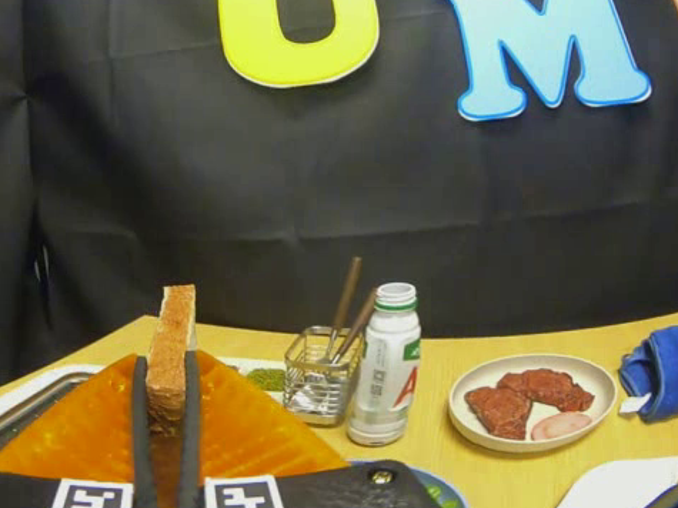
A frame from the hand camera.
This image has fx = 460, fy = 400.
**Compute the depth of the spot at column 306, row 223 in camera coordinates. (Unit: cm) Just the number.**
76.2

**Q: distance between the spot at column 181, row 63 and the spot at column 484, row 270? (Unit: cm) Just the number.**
67.4

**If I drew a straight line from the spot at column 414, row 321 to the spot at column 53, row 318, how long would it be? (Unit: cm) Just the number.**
87.5

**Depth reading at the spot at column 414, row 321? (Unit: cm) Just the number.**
42.6

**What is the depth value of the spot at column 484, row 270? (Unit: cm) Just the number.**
74.7

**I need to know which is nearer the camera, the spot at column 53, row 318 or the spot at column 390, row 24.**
spot at column 390, row 24

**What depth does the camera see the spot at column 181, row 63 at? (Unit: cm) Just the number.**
71.9

